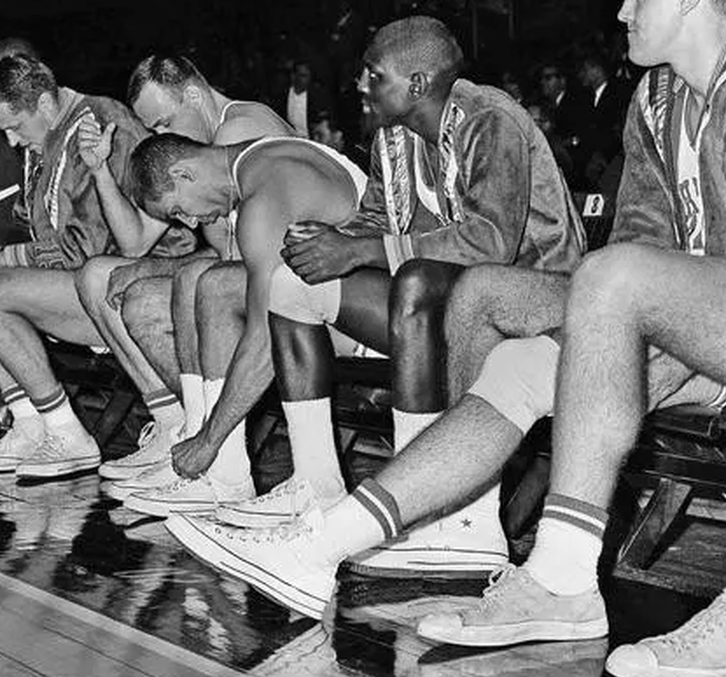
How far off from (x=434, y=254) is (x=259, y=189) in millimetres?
448

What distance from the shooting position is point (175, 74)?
3.61m

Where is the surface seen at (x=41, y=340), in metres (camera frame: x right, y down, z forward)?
(-0.82, 0.00, 3.95)

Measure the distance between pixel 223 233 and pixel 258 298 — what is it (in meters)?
0.85

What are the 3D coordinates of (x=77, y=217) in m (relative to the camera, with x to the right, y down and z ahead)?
(-0.74, -0.32, 4.04)

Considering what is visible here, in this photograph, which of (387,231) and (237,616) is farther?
(387,231)

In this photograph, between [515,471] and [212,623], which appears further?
[515,471]

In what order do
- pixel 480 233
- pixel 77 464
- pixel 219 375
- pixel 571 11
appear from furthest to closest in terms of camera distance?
pixel 571 11 > pixel 77 464 > pixel 219 375 > pixel 480 233

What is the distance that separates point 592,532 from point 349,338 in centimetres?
113

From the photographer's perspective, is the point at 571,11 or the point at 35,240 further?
the point at 571,11

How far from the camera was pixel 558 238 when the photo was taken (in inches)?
112

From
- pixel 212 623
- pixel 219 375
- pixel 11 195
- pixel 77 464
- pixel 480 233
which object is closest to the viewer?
pixel 212 623

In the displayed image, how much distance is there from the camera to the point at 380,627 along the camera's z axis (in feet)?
7.19

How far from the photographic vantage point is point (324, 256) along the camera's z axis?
262cm

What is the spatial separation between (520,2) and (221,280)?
762 cm

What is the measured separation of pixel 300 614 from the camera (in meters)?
2.25

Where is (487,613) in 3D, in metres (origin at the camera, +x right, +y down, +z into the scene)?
(0.16, 0.35, 2.04)

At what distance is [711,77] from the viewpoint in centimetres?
228

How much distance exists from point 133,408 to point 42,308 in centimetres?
77

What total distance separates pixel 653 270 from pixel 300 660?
66 cm

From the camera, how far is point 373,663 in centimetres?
199

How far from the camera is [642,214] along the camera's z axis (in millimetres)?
2371

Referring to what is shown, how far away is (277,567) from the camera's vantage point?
7.10 feet
